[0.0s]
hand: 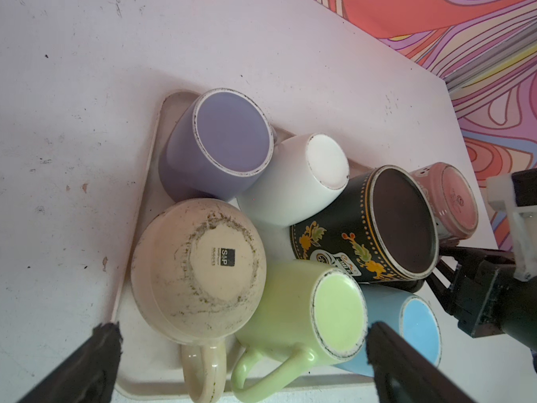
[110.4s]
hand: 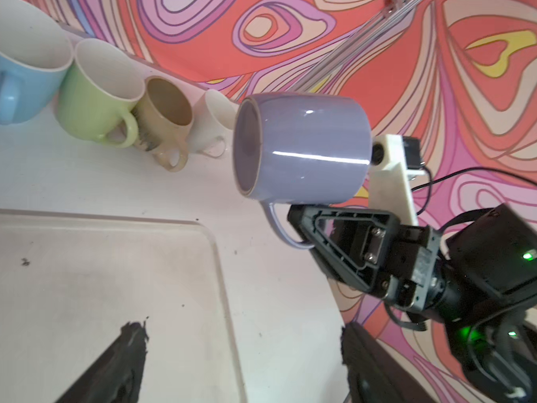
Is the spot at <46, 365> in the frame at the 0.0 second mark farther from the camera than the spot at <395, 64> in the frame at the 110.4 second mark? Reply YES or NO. NO
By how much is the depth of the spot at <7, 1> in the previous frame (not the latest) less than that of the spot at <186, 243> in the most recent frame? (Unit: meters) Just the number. 0.195
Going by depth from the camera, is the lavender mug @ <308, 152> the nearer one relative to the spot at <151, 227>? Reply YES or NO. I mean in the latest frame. YES
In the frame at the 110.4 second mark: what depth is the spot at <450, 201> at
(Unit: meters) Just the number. 0.639
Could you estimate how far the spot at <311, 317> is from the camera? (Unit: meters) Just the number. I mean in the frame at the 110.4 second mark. 0.600
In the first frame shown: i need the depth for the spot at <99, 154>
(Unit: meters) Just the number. 0.228
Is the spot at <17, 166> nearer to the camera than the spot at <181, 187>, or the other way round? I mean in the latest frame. spot at <17, 166>
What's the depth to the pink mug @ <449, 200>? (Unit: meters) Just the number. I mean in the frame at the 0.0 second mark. 0.312
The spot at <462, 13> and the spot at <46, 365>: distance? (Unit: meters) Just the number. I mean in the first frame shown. 0.889
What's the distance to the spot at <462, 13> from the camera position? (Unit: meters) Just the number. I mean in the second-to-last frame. 0.617
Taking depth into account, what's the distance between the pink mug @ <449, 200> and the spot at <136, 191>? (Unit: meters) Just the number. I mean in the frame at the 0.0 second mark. 0.330
